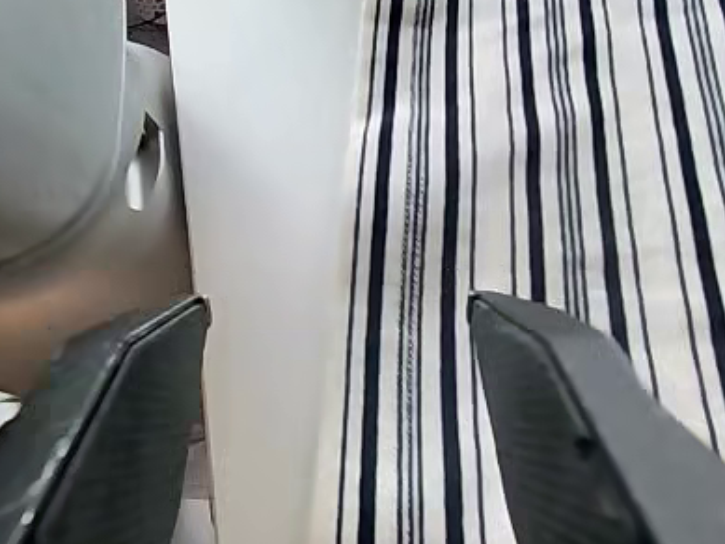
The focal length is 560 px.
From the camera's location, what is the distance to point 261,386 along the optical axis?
146 mm

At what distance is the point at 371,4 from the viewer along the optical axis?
0.619ft

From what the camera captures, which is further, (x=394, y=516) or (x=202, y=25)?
(x=202, y=25)

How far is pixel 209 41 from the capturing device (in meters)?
0.198

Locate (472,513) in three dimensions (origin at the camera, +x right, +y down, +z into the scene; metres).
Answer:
(0.024, 0.053, 0.124)

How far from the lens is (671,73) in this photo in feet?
0.521

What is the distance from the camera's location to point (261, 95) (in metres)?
0.186

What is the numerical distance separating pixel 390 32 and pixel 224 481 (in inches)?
5.64

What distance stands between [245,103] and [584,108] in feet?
0.342

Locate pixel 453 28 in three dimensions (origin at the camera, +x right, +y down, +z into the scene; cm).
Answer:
(2.9, -7.7, 18.0)

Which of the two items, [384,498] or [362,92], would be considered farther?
[362,92]

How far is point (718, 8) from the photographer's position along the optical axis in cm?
16.4

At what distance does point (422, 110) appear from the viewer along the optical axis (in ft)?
0.569

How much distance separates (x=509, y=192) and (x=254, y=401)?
0.290 feet

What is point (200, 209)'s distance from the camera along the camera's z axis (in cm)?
17.3

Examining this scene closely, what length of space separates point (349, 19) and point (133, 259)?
108 mm

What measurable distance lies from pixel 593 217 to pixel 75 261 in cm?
13.8

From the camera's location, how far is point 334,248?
0.522 feet

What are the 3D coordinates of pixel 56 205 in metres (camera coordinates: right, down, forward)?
(-0.074, -0.016, 0.135)

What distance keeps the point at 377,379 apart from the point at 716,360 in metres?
0.076
